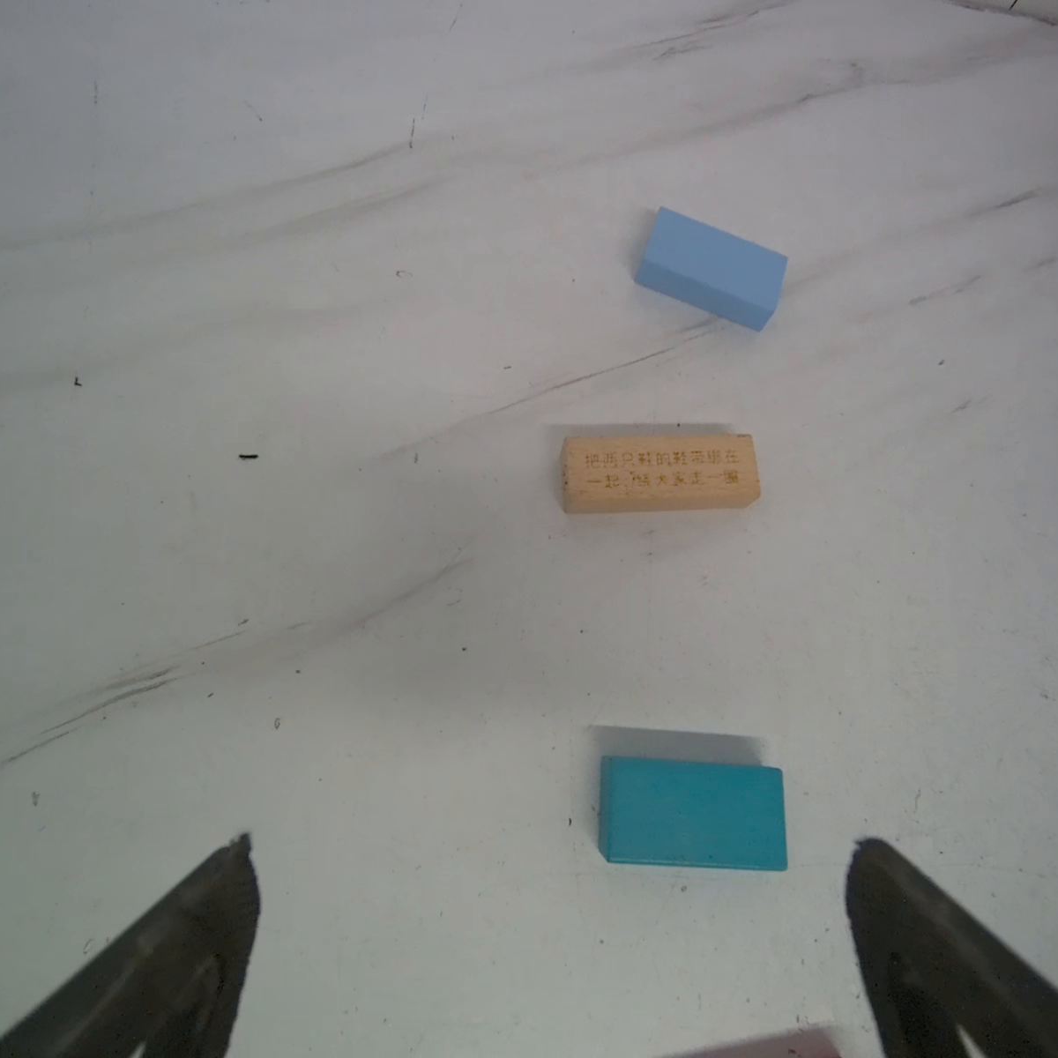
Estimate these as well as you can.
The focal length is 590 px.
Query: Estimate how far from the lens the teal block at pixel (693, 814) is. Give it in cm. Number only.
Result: 19.2
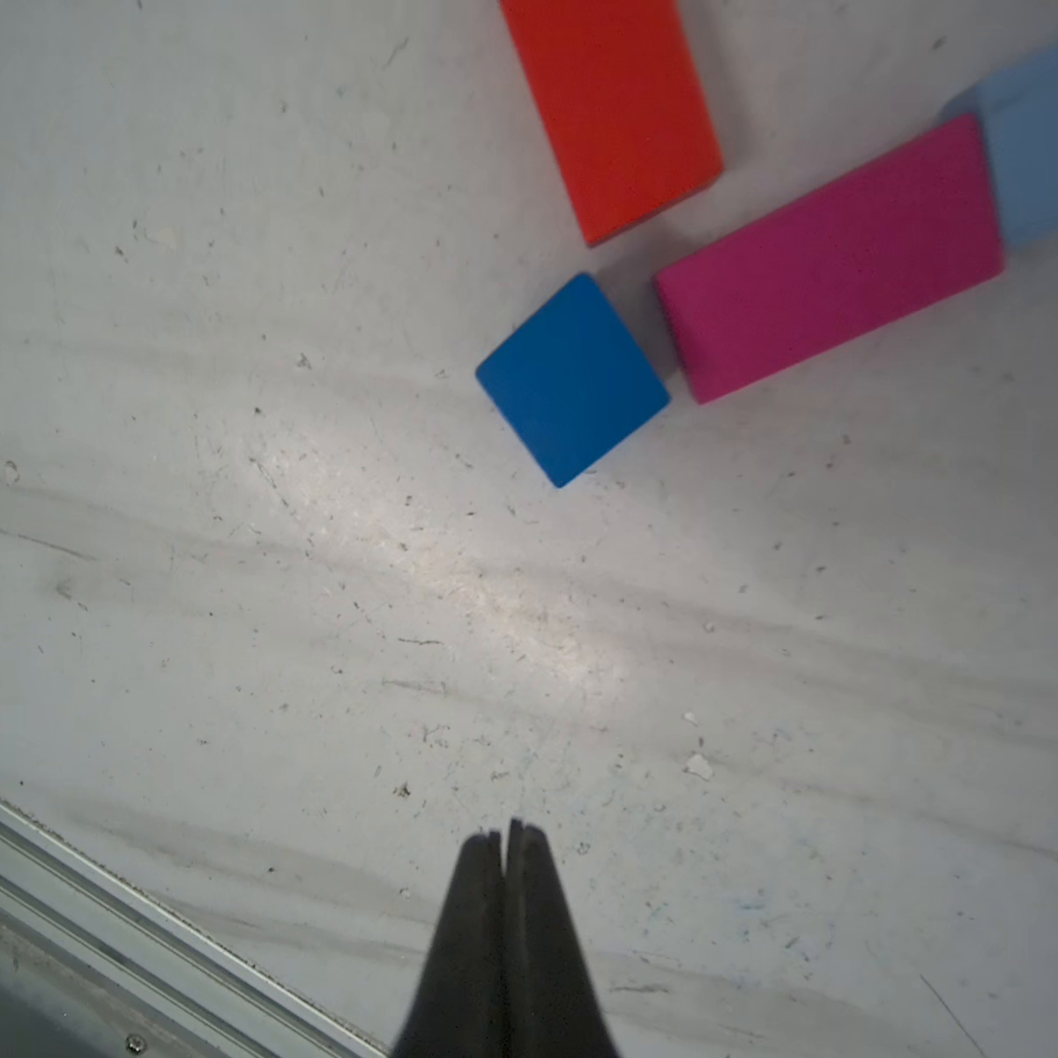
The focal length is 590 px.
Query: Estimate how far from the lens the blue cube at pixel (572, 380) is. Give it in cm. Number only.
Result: 12.3
